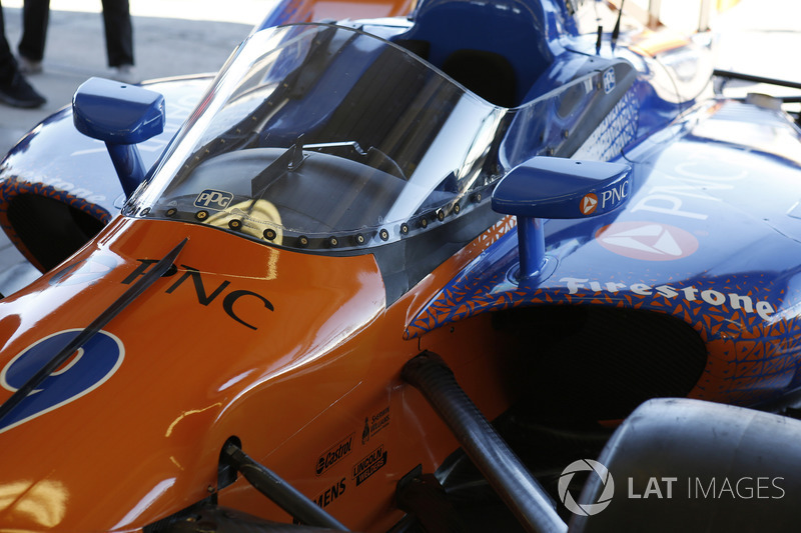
The range from the camera to the blue side mirror seen at (556, 200) is 1.9 meters.
